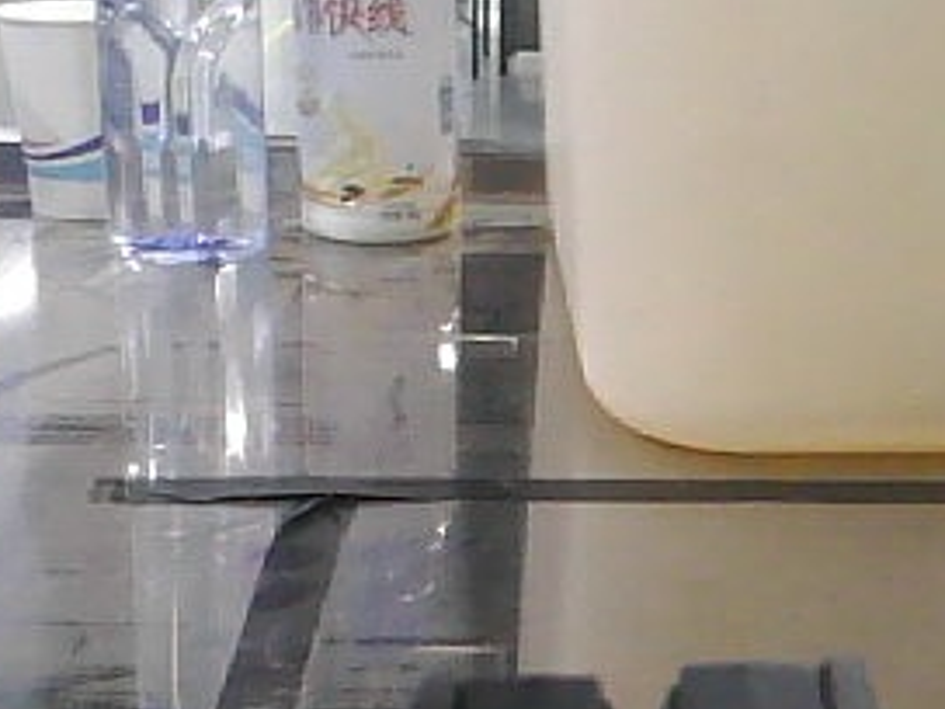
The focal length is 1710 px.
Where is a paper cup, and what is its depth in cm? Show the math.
Pixel: (50, 43)
Endpoints: (44, 2), (56, 218)
Span in the image = √((56 − 44)² + (218 − 2)²) = 216 px
Physical span ≈ 8.5 cm
Distance from the camera = focal length × physical span / span in the image = 1710 × 8.5 / 216 = 67.3 cm
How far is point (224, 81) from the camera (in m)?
0.628
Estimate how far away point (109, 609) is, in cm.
36.9
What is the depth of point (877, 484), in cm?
44.8
